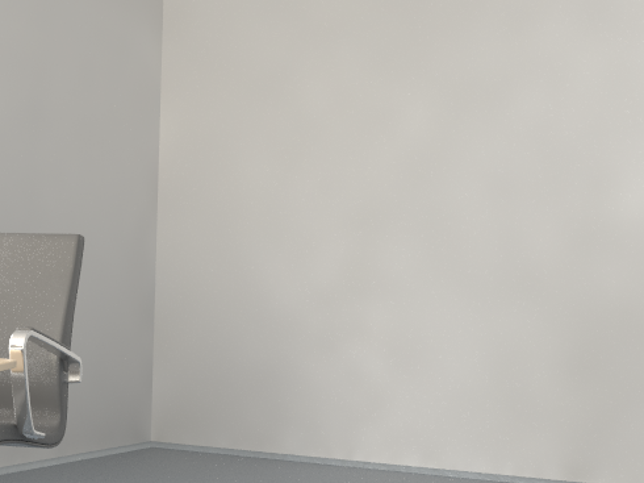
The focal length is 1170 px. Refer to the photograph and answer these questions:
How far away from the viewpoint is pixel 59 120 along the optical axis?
595cm

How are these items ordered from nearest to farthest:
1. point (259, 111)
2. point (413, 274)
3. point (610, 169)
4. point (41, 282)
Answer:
point (41, 282), point (610, 169), point (413, 274), point (259, 111)

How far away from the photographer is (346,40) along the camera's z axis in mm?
6393

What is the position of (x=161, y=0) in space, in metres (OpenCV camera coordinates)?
(-0.94, -1.39, 6.85)

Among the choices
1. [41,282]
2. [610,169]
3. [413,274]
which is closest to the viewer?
[41,282]

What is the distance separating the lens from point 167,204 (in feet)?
22.3

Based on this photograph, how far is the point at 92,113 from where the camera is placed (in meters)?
6.22

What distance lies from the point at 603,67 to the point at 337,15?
1.47m

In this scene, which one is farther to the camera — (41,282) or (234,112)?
(234,112)

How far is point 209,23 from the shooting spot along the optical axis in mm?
6744

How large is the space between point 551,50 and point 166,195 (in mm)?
2312

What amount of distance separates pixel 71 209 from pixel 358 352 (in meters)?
1.69

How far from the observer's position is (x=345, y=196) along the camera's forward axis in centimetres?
634

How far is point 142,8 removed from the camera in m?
6.67

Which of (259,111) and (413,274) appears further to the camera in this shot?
(259,111)

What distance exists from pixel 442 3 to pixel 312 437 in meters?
2.40

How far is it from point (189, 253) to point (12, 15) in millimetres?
1744

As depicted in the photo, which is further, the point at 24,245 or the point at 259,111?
the point at 259,111

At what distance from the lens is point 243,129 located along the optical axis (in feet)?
21.7

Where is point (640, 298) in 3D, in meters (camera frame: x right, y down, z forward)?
(1.53, 0.28, 5.69)

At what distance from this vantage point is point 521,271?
5927mm

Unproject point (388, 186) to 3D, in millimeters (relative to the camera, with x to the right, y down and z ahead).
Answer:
(349, -289, 6242)

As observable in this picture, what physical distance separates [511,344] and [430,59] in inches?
60.4
